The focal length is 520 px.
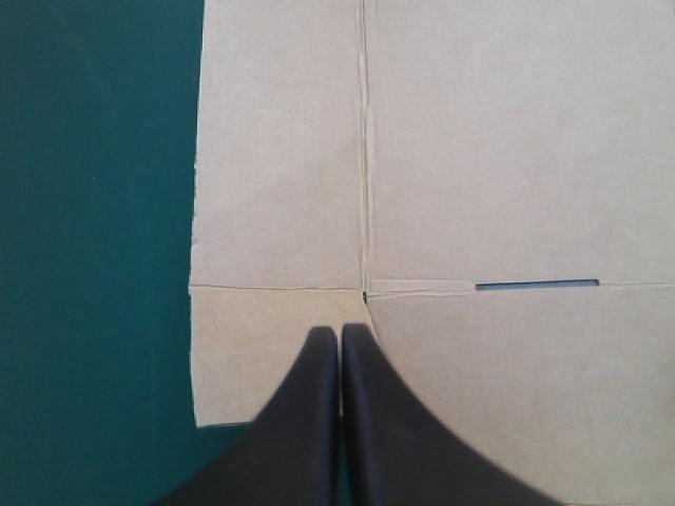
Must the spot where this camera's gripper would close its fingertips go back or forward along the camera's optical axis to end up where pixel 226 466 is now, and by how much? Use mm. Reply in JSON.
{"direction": "back", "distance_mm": 53}

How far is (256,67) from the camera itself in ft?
1.16

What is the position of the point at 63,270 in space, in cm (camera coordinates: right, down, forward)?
(-18.3, 3.0, 35.8)

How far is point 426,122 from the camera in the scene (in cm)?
30.8

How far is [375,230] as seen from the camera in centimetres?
30.1

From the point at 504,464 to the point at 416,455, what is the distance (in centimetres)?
21.6

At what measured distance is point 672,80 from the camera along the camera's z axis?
0.27 m

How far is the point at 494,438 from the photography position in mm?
257

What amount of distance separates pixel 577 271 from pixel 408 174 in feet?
0.34

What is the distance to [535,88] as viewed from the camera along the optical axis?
0.29 metres

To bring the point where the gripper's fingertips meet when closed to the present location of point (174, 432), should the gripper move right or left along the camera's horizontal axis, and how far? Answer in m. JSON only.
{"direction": "left", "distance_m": 0.094}

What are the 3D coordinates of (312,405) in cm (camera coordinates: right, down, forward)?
(-0.3, 2.8, 8.3)

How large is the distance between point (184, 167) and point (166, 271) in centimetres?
7.1

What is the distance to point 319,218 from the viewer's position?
309mm

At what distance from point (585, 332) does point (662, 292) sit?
4.0 cm

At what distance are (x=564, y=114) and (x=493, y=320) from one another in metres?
0.12

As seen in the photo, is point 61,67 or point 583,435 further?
point 61,67

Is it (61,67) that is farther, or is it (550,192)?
(61,67)

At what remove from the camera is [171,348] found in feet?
1.05

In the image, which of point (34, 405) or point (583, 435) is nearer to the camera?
point (583, 435)

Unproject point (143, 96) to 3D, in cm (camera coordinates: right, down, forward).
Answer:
(-13.5, -9.3, 37.4)

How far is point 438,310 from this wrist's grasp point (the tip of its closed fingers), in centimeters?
16.9

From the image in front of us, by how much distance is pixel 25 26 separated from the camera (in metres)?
0.43

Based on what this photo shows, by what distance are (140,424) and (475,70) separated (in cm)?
28.9

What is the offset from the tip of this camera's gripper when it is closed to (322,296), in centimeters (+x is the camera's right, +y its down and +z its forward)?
(-0.8, 0.8, 17.3)
